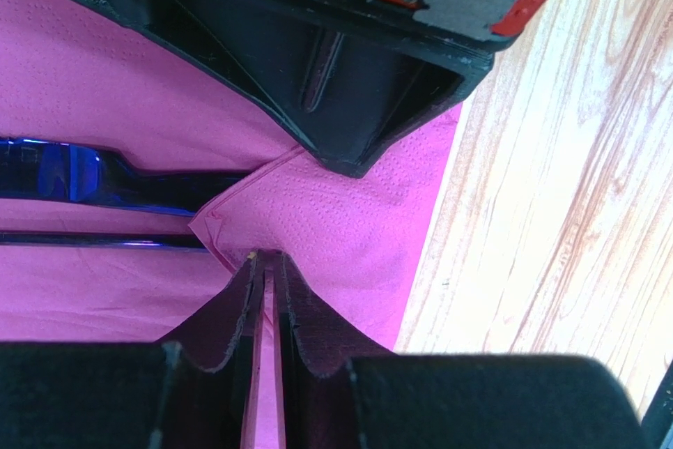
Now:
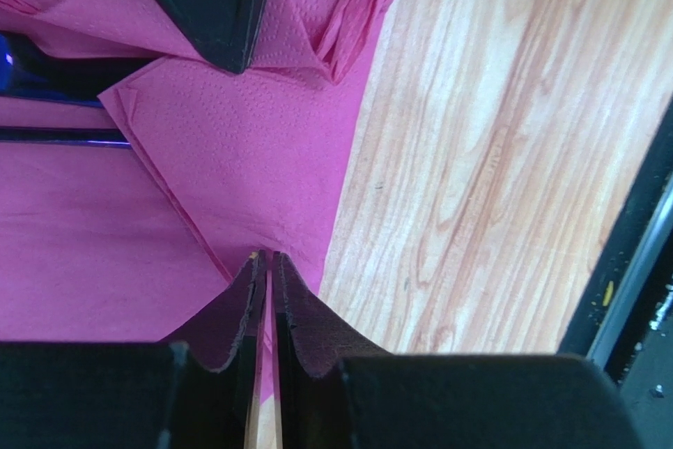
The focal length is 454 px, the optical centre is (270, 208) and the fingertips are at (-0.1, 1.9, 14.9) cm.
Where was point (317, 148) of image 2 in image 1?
[390, 256]
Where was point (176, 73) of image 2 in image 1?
[257, 197]
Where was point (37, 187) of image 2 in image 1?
[120, 284]
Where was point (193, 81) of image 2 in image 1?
[272, 203]
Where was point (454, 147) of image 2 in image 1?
[523, 243]
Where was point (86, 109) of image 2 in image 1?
[171, 218]
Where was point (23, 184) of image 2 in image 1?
[107, 282]
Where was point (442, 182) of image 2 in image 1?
[509, 278]
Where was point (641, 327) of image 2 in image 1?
out of view
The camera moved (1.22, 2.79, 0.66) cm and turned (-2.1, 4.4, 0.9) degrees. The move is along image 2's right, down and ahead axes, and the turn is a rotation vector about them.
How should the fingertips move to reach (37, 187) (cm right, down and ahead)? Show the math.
Match in image 1: (120, 284)
Lens distortion: small
Corrected for the turn = (120, 284) rotated by (2.1, -4.4, -0.9) degrees = (82, 272)
Parallax in y = 272 - 187 = 85 px
Pixels from centre = 272 - 208 = 64 px
Depth = (focal length × move down - pixels from centre × move ahead) / parallax = (454 × 2.79 - 64 × 0.66) / 85 = (1266.66 - 42.24) / 85 = 1224.42 / 85 = 14.4 cm
Right of the camera = (x - centre x) × depth / focal length = (37 - 270) × 14.4 / 454 = -7.4 cm
Down from the camera = (y - centre y) × depth / focal length = (187 - 208) × 14.4 / 454 = -0.7 cm
Offset = (right, down, depth) - fingertips = (-7.4, -0.7, 14.4) - (-0.1, 1.9, 14.9) = (-7.3, -2.6, -0.5) cm
Is that point where the fingertips would close? no
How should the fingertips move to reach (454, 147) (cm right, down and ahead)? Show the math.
Match in image 1: (523, 243)
Lens distortion: small
Corrected for the turn = (523, 243) rotated by (2.1, -4.4, -0.9) degrees = (479, 222)
Parallax in y = 222 - 147 = 75 px
Pixels from centre = 222 - 208 = 14 px
Depth = (focal length × move down - pixels from centre × move ahead) / parallax = (454 × 2.79 - 14 × 0.66) / 75 = (1266.66 - 9.24) / 75 = 1257.42 / 75 = 16.8 cm
Right of the camera = (x - centre x) × depth / focal length = (454 - 270) × 16.8 / 454 = 6.8 cm
Down from the camera = (y - centre y) × depth / focal length = (147 - 208) × 16.8 / 454 = -2.3 cm
Offset = (right, down, depth) - fingertips = (6.8, -2.3, 16.8) - (-0.1, 1.9, 14.9) = (6.9, -4.2, 1.9) cm
Is that point where the fingertips would close? no
